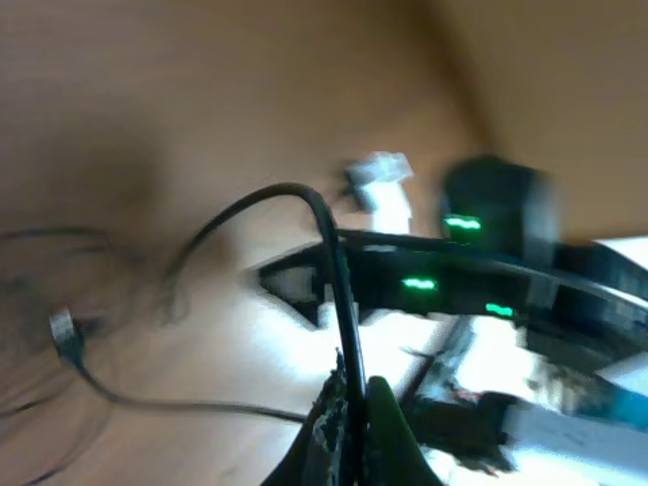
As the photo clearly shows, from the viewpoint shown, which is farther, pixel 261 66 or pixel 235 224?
pixel 261 66

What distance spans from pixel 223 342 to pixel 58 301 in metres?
0.148

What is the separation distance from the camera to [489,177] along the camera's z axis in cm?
26.8

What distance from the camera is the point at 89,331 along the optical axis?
0.379 metres

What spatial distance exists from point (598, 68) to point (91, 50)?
2.414ft

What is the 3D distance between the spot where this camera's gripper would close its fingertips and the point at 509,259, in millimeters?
210

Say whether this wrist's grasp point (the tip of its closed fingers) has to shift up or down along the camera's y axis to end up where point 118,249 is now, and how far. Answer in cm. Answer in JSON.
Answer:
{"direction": "up", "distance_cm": 2.9}

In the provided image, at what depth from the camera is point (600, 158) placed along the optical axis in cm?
76.8

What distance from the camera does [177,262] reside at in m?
0.434

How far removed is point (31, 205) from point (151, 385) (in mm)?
178

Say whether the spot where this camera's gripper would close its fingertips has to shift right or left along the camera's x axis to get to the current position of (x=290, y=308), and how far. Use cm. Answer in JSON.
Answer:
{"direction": "left", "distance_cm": 3.3}

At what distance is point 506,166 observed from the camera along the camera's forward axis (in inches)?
10.59

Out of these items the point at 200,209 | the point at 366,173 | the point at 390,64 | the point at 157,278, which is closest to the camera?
the point at 366,173

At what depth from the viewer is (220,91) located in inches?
19.18

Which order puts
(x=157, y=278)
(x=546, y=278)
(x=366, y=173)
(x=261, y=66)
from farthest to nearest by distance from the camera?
(x=261, y=66), (x=157, y=278), (x=366, y=173), (x=546, y=278)

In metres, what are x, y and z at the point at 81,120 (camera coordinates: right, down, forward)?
(-0.208, -0.106, 0.397)

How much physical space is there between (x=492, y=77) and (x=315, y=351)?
633 millimetres

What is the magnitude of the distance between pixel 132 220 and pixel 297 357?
227 mm

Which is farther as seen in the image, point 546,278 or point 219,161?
point 219,161

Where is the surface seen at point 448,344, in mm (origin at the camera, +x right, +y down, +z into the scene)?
(197, 160, 673)

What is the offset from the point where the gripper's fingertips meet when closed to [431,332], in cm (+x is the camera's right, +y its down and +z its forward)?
(15.8, 10.4, 56.9)

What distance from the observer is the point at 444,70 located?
0.789m

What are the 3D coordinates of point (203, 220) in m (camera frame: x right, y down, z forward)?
(-0.120, -0.023, 0.455)

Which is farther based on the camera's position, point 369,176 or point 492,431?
point 492,431

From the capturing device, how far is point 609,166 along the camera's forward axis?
30.09 inches

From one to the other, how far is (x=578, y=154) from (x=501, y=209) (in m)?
0.671

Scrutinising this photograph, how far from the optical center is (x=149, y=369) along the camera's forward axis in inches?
15.93
